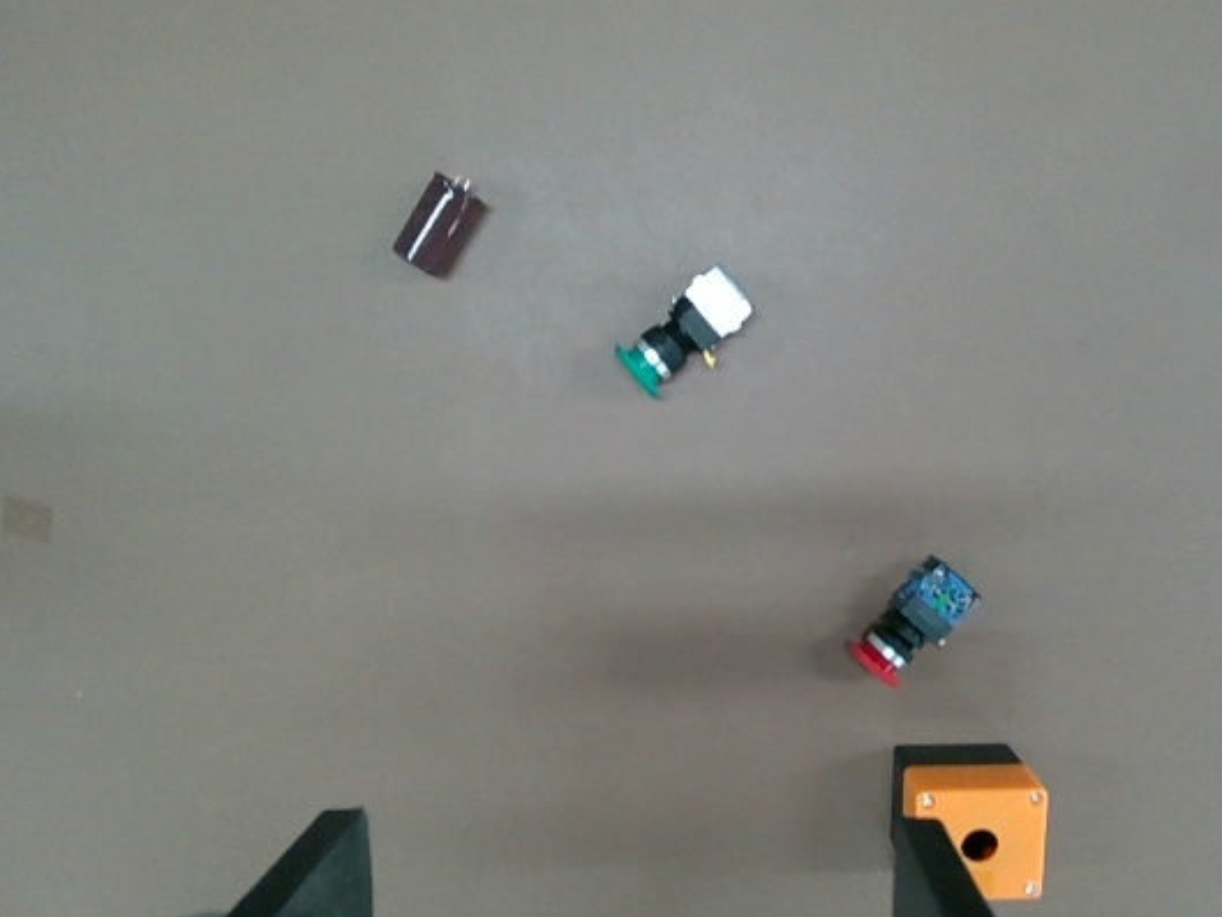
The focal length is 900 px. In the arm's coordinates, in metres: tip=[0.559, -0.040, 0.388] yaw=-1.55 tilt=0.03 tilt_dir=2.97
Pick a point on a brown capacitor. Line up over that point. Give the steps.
Brown capacitor: at (433, 239)
Going straight down, the gripper lands at: (678, 516)
Offset right in the picture ≈ -0.134 m
Offset up in the picture ≈ 0.164 m
Picture right, in the arm's axes = (cos(yaw), sin(yaw)) = (cos(-1.55), sin(-1.55)) = (0.021, -1.000)
Picture up, in the arm's axes = (-sin(yaw), cos(yaw)) = (1.000, 0.021)
Move = offset right × picture right + offset up × picture up = -0.134 × (0.021, -1.000) + 0.164 × (1.000, 0.021) = (0.161, 0.137) m
New position = tip + move = (0.559, -0.040) + (0.161, 0.137) = (0.720, 0.097) m
Length of the move = √(0.161² + 0.137²) = 0.211 m
Lined up to begin with (within 0.02 m)? 0.211 ≥ 0.02, so no
